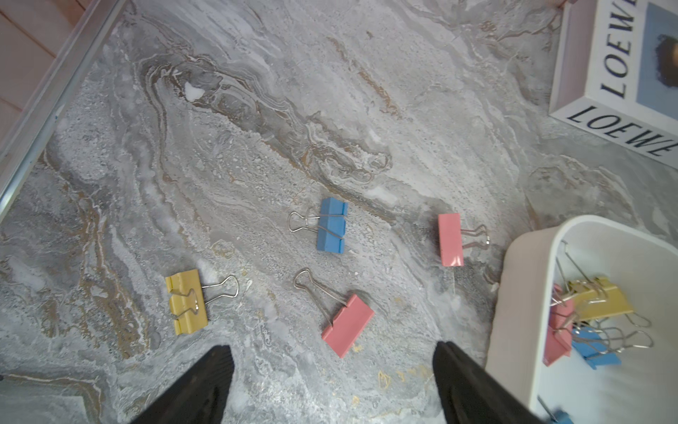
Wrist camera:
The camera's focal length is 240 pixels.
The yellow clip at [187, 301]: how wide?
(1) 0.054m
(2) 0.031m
(2) 0.031m
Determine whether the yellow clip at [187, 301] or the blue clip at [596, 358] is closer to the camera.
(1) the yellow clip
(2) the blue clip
(1) the yellow clip
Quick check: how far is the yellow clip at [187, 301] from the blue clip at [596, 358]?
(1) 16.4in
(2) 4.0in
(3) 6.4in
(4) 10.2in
(1) 16.4in
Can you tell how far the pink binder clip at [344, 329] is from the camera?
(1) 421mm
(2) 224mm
(2) 224mm
